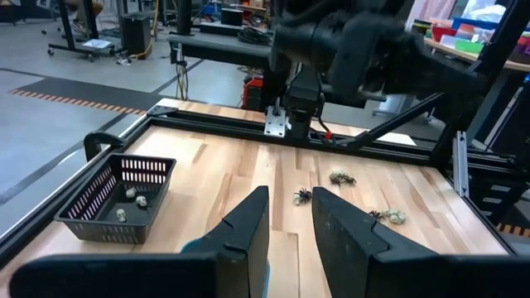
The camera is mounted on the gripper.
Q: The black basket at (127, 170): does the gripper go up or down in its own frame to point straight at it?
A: You'd move down.
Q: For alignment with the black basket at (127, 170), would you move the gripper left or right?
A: It's left for the black basket at (127, 170).
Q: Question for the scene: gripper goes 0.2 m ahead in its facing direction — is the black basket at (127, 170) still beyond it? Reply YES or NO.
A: YES
